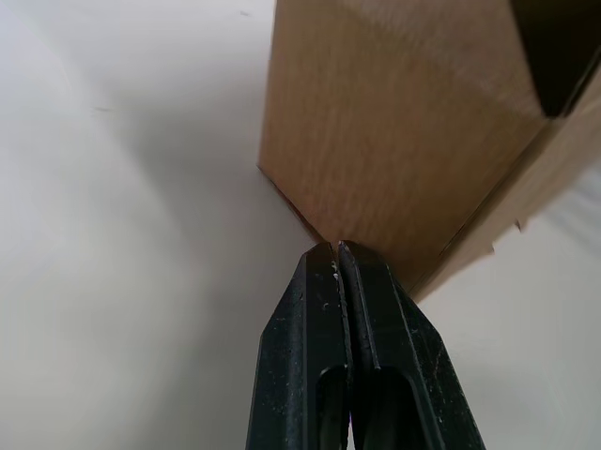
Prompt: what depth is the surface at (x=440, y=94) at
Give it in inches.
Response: 2.5 inches.

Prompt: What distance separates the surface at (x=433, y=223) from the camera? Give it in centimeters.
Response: 7.3 centimeters.

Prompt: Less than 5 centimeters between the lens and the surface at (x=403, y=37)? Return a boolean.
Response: False

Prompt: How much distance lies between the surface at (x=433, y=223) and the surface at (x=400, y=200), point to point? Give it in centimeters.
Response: 0.8 centimeters.

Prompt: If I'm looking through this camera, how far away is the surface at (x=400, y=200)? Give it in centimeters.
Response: 7.7 centimeters.

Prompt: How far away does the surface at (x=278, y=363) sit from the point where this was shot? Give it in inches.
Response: 2.3 inches.

